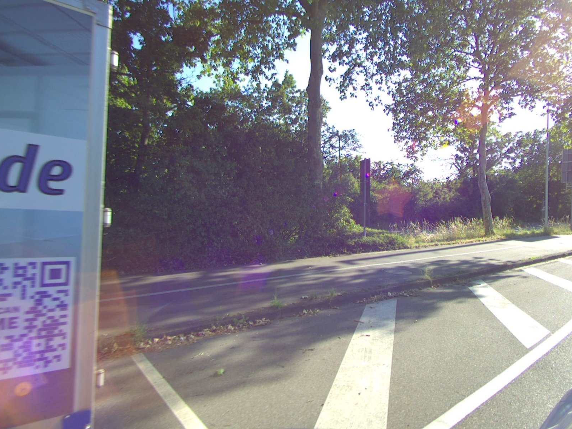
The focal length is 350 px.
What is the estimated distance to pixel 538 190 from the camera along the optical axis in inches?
2090

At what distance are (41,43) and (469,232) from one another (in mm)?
18787

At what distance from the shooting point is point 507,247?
44.2ft

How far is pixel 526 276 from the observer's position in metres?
8.43

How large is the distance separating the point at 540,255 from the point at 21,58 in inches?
555

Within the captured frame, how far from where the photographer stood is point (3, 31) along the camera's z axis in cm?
167

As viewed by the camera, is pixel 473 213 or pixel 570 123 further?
pixel 473 213

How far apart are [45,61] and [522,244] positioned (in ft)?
55.8

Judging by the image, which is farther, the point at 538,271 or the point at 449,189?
the point at 449,189

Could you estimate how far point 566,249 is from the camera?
13.3 meters

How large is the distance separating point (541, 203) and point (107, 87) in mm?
65540

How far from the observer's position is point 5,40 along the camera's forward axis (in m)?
1.66

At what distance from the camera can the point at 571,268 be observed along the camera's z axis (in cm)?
957

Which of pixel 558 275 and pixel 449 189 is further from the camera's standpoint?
pixel 449 189

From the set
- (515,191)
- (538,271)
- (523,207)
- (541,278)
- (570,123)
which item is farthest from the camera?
(523,207)

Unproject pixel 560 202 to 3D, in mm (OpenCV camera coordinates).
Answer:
(42176, -1810, 53146)

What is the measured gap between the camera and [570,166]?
27.7 m

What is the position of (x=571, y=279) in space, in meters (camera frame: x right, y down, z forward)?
(6.68, 1.45, 8.12)

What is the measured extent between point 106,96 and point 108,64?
26cm

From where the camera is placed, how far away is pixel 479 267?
9115 mm

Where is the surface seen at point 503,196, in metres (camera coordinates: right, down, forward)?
(25.85, -2.05, 41.31)

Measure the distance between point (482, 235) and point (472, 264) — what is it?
9.77 metres

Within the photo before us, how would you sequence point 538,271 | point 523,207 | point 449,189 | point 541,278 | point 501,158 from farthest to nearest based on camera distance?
point 523,207 > point 449,189 > point 501,158 > point 538,271 > point 541,278
